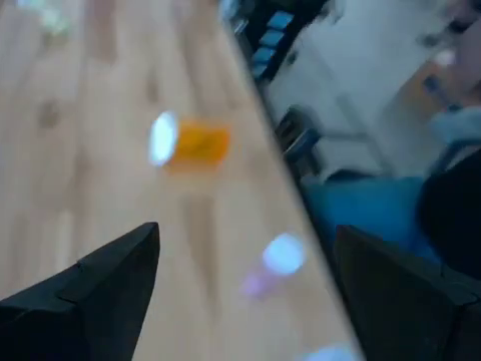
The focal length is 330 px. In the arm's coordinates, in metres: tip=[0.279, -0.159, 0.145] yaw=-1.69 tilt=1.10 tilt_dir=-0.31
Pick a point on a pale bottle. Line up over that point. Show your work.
Pale bottle: at (275, 263)
Where the gripper would land: (161, 355)
Gap right in the image ≈ 0.063 m
Gap up in the image ≈ 0.052 m
Image right, in the arm's axes = (cos(yaw), sin(yaw)) = (cos(-1.69), sin(-1.69)) = (-0.119, -0.993)
Image up, in the arm's axes = (-sin(yaw), cos(yaw)) = (0.993, -0.119)
Move = gap right × image right + gap up × image up = 0.063 × (-0.119, -0.993) + 0.052 × (0.993, -0.119) = (0.044, -0.069) m
New position = tip + move = (0.279, -0.159) + (0.044, -0.069) = (0.323, -0.228) m
Distance to move = √(0.044² + (-0.069)²) = 0.082 m
Lined up already (within 0.02 m)? 0.082 ≥ 0.02, so no
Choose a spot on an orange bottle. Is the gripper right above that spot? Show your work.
Orange bottle: at (190, 142)
Where the gripper would land: (161, 355)
Gap right in the image ≈ -0.001 m
Gap up in the image ≈ 0.180 m
Image right, in the arm's axes = (cos(yaw), sin(yaw)) = (cos(-1.69), sin(-1.69)) = (-0.119, -0.993)
Image up, in the arm's axes = (-sin(yaw), cos(yaw)) = (0.993, -0.119)
Move = gap right × image right + gap up × image up = -0.001 × (-0.119, -0.993) + 0.180 × (0.993, -0.119) = (0.179, -0.020) m
New position = tip + move = (0.279, -0.159) + (0.179, -0.020) = (0.458, -0.179) m
Distance to move = √(0.179² + (-0.020)²) = 0.180 m
Lined up (within 0.02 m)? 0.180 ≥ 0.02, so no
